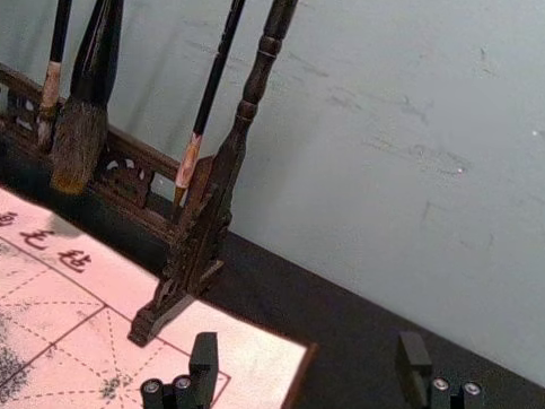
the spot at pixel (362,116) depth: 38.1 centimeters
estimated 3D distance, the spot at pixel (535,340) to the spot at pixel (245,54): 36.6 centimeters
range to the spot at pixel (184,129): 43.8 centimeters
lens-to-spot at pixel (314,49) distance: 37.8 centimeters
the spot at pixel (245,54) z-depth: 39.8 centimeters
straight-line distance the spot at pixel (456,138) to the spot at pixel (184,129): 25.0 centimeters
sensor-to-spot at pixel (67,235) distance: 35.8 centimeters
